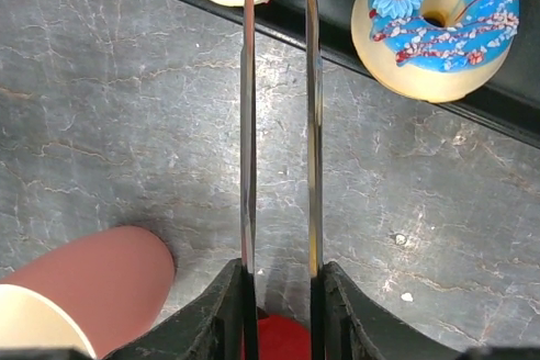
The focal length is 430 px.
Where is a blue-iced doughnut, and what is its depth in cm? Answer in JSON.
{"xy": [420, 34], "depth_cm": 17.0}
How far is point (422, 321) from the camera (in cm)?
27.9
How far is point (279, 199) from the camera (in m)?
0.272
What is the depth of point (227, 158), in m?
0.270
